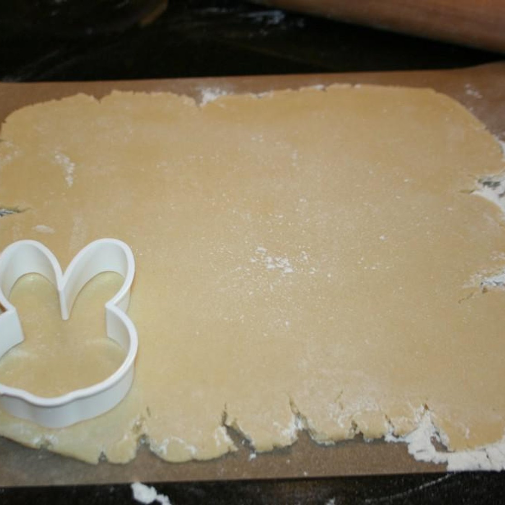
Question: the depth at the white plastic cookie cutter at (67, 294) in centimetres?
Answer: approx. 44.0 centimeters

